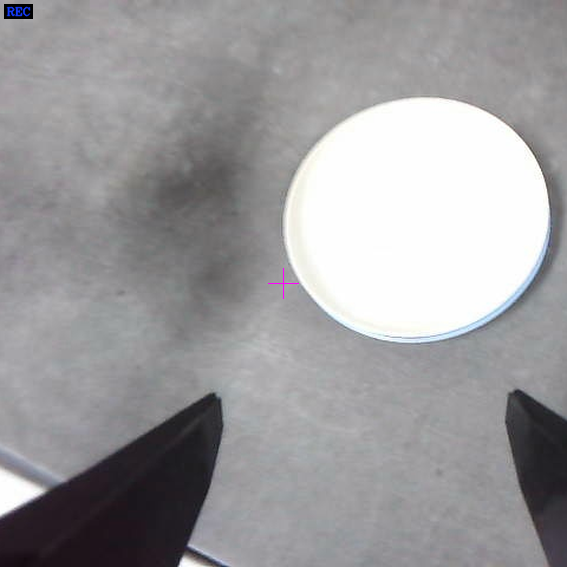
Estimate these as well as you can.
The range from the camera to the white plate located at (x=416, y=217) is 44 centimeters.
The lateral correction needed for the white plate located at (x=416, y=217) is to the right.
